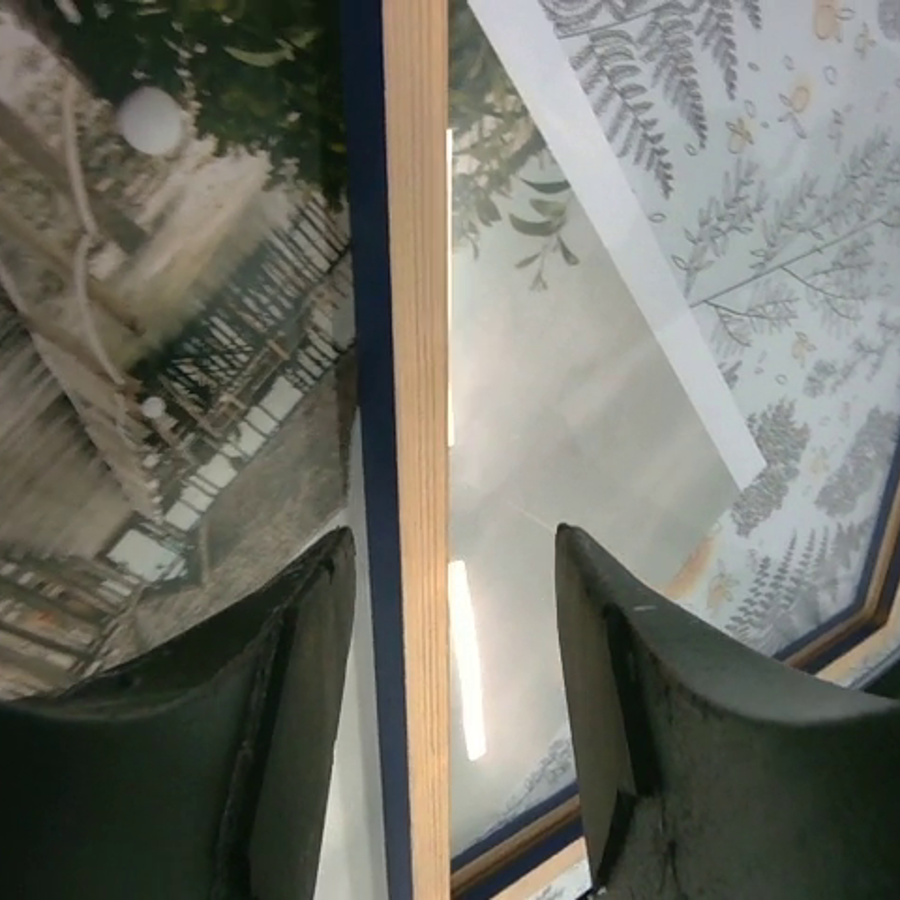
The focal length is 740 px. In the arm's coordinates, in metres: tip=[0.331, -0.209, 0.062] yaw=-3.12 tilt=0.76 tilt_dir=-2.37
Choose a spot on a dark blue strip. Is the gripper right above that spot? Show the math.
Dark blue strip: pixel (359, 74)
Going straight down, the gripper lands at: (336, 465)
Error right in the picture ≈ 0.006 m
Error up in the picture ≈ 0.090 m
Picture right, in the arm's axes = (cos(yaw), sin(yaw)) = (cos(-3.12), sin(-3.12)) = (-1.000, -0.022)
Picture up, in the arm's axes = (-sin(yaw), cos(yaw)) = (0.022, -1.000)
Move = error right × picture right + error up × picture up = 0.006 × (-1.000, -0.022) + 0.090 × (0.022, -1.000) = (-0.004, -0.090) m
New position = tip + move = (0.331, -0.209) + (-0.004, -0.090) = (0.327, -0.299) m
Length of the move = √((-0.004)² + (-0.090)²) = 0.090 m
Lined up (within 0.02 m)? 0.090 ≥ 0.02, so no
